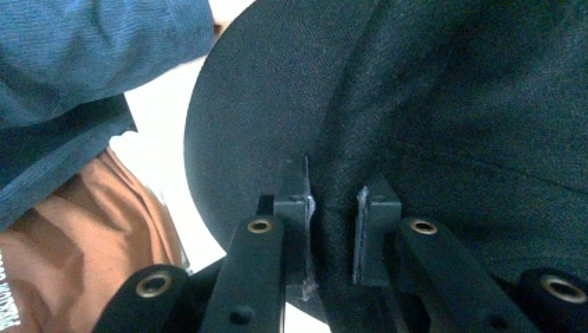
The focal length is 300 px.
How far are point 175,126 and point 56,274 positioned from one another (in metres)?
0.233

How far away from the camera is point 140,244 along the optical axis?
41.6 centimetres

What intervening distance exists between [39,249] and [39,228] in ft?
0.087

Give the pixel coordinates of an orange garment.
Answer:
(76, 243)

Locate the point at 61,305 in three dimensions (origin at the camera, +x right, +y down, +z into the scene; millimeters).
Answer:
(-287, 173, 370)

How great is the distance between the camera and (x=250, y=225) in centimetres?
7.4

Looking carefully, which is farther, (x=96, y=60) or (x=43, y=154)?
(x=43, y=154)

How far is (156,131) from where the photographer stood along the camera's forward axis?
410mm

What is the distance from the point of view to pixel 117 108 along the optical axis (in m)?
0.453

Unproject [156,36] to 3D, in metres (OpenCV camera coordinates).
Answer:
(-0.154, -0.145, 0.336)

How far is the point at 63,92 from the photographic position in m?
0.343

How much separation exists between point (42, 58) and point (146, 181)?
7.71 inches

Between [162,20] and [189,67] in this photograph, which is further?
[189,67]

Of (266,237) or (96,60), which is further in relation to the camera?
(96,60)

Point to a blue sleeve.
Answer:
(83, 49)

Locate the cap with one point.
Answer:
(451,104)

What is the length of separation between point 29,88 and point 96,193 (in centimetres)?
15.9

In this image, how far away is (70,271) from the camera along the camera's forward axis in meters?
0.380

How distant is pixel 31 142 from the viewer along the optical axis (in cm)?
39.3

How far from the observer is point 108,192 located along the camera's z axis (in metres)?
0.422
